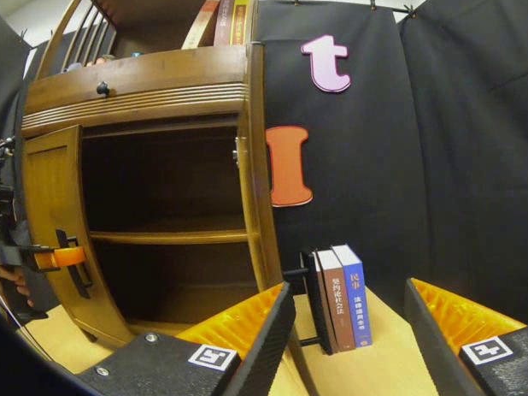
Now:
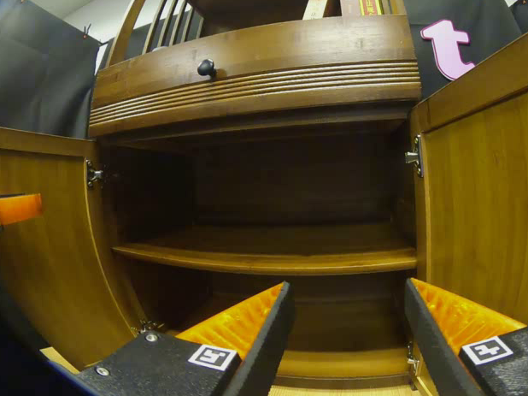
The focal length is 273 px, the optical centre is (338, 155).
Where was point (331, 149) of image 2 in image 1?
[207, 150]
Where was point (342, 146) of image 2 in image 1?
[216, 148]
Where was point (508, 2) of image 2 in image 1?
[398, 17]
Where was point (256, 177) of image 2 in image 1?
[148, 175]
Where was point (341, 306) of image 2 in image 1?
[227, 290]
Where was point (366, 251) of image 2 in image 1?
[219, 230]
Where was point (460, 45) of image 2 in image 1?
[338, 59]
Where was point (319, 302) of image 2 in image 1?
[210, 287]
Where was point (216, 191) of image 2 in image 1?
[117, 187]
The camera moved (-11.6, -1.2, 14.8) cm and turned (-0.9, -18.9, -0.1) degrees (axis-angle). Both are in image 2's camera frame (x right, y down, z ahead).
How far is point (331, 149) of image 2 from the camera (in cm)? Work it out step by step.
Same point in image 1: (207, 150)
Lens distortion: too large to triangulate
Depth by eye ≈ 75.3 cm
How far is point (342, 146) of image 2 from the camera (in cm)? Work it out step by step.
Same point in image 1: (216, 148)
Lens distortion: too large to triangulate
Depth by eye ≈ 75.1 cm
